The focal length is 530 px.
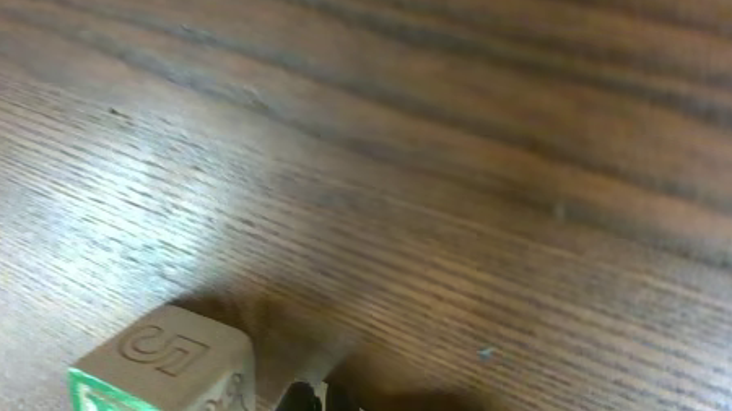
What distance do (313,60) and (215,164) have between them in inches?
1.31

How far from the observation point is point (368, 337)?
0.370ft

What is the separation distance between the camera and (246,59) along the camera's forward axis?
10.3 cm

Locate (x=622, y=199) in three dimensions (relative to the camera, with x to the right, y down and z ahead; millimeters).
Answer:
(39, -1, 86)

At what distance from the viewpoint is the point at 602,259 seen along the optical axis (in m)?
0.090

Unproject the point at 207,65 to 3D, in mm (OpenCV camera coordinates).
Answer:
(-33, -29, 107)

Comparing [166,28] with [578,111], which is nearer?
[578,111]

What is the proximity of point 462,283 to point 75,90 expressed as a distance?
0.101 metres

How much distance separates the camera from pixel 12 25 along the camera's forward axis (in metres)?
0.125

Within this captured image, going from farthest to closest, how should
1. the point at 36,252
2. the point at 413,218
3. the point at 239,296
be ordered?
the point at 36,252
the point at 239,296
the point at 413,218

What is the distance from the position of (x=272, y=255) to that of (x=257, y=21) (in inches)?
1.93

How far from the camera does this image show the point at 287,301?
11.8cm

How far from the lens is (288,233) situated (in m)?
0.112

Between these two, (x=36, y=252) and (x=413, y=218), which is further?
(x=36, y=252)

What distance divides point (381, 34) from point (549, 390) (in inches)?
2.81

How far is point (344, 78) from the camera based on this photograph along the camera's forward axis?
9.7 centimetres

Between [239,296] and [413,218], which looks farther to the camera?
[239,296]

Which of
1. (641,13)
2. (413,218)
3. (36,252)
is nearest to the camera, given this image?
(641,13)

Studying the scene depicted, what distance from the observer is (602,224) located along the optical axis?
8.8 centimetres

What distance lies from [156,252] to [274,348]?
3.9 centimetres

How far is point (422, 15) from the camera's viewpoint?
88 millimetres

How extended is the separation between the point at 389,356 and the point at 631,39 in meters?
0.072

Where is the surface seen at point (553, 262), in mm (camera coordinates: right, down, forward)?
(32, 10, 93)
